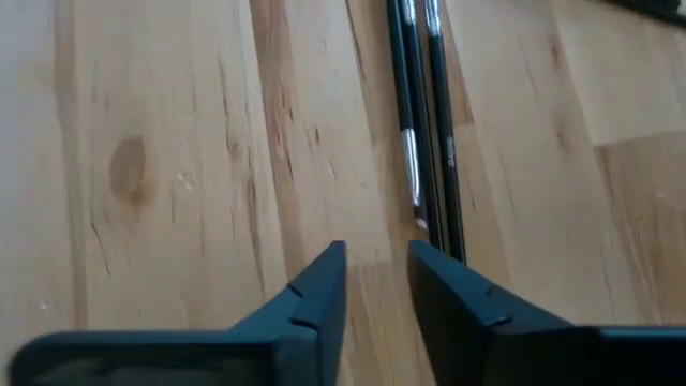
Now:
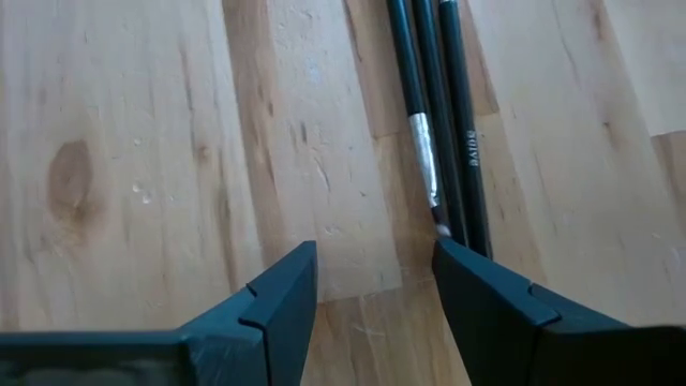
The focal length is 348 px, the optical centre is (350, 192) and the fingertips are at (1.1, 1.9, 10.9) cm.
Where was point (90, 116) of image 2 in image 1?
[147, 120]
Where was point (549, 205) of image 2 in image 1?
[511, 199]
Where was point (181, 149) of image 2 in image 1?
[218, 146]
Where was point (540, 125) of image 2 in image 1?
[506, 135]
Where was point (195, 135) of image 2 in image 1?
[229, 135]
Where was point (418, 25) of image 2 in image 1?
[408, 55]
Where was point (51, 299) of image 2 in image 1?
[112, 263]
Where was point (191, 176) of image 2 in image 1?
[225, 167]
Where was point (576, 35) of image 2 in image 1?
[537, 63]
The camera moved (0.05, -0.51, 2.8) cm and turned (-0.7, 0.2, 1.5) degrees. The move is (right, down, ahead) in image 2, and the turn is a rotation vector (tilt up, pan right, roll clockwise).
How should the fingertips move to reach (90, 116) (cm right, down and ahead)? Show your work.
Same point in image 1: (147, 120)
Lens distortion: small
Corrected for the turn = (147, 120) rotated by (0.7, -0.2, -1.5) degrees = (143, 121)
Disparity in x = 143 − 90 = 53 px
Pixels from centre = 143 − 350 = -207 px
Depth = (focal length × move right − pixels from centre × move ahead) / disparity = (348 × 0.05 − (-207) × 2.8) / 53 = (17.4 − (-579.6)) / 53 = 597 / 53 = 11.3 cm
Right of the camera ≈ -8.6 cm
Down from the camera ≈ -2.5 cm
Offset = (right, down, depth) − fingertips = (-8.6, -2.5, 11.3) − (1.1, 1.9, 10.9) = (-9.7, -4.4, 0.4) cm
Would the fingertips close on that exact spot? no
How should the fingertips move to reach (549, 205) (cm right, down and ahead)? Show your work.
Same point in image 1: (511, 199)
Lens distortion: small
Corrected for the turn = (511, 199) rotated by (0.7, -0.2, -1.5) degrees = (510, 191)
Disparity in x = 510 − 549 = -39 px
Pixels from centre = 510 − 350 = 160 px
Depth = (focal length × move right − pixels from centre × move ahead) / disparity = (348 × 0.05 − 160 × 2.8) / (-39) = (17.4 − 448) / (-39) = -430.6 / (-39) = 11.0 cm
Right of the camera = (x − centre x) × depth / focal length = (549 − 350) × 11.0 / 348 = 6.3 cm
Down from the camera = (y − centre y) × depth / focal length = (205 − 192) × 11.0 / 348 = 0.4 cm
Offset = (right, down, depth) − fingertips = (6.3, 0.4, 11.0) − (1.1, 1.9, 10.9) = (5.2, -1.5, 0.1) cm
Would the fingertips close on that exact spot? no
